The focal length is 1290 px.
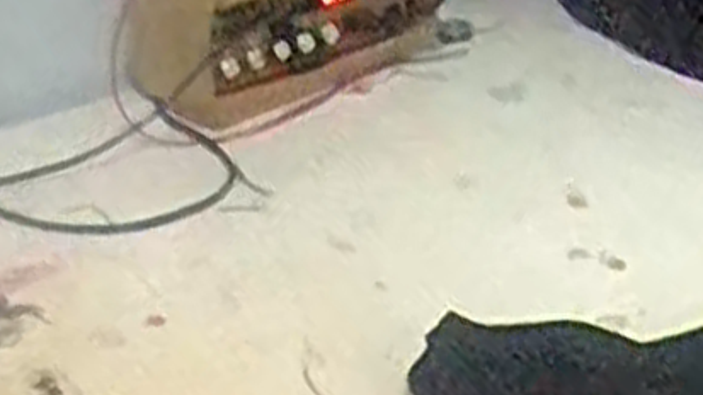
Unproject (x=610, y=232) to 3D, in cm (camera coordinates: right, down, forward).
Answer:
(12.5, 1.7, 62.3)

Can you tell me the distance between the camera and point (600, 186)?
26.01 inches

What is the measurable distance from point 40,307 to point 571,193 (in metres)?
0.266

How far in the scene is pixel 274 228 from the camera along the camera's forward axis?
62.7 centimetres

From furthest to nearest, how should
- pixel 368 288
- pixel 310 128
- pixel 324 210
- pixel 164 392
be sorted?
pixel 310 128 > pixel 324 210 > pixel 368 288 > pixel 164 392

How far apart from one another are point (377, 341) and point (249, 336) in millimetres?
54

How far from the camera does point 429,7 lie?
2.567 feet

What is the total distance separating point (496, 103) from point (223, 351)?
26.8 centimetres

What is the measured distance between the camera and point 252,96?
0.724 meters

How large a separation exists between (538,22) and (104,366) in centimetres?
43.1

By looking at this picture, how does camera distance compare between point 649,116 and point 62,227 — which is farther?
point 649,116

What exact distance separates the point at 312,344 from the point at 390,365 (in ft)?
0.115

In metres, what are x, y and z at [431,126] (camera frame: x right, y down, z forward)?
(0.044, -0.039, 0.713)

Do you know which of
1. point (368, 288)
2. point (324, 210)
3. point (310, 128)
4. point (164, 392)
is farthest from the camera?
point (310, 128)

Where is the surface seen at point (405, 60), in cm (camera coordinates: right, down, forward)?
(3.3, -8.2, 77.2)

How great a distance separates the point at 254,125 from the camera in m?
0.708

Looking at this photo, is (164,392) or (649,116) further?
(649,116)

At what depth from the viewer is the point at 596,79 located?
782 mm

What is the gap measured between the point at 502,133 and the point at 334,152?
0.309 ft

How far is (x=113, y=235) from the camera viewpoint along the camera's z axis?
2.009 ft

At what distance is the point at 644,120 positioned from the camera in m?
0.736

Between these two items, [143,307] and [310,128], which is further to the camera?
[310,128]

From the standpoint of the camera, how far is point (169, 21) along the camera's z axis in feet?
2.225
